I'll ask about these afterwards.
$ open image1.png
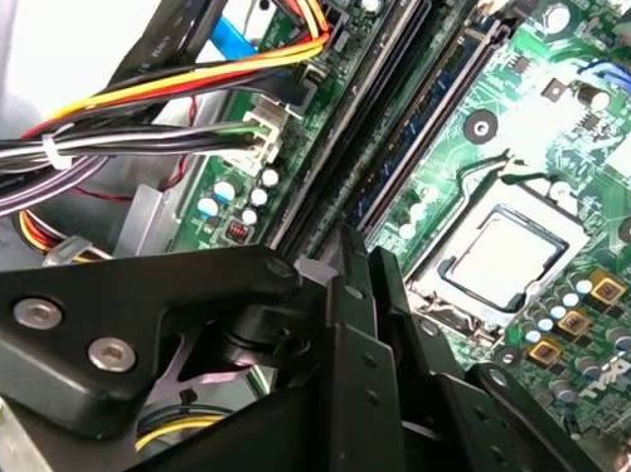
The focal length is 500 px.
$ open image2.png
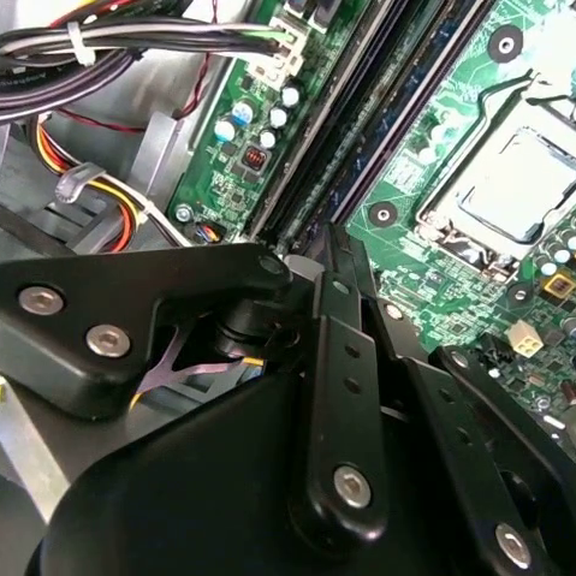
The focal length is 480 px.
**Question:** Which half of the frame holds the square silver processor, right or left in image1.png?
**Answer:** Right.

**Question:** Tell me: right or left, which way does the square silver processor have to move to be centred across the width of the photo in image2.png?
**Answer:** Left.

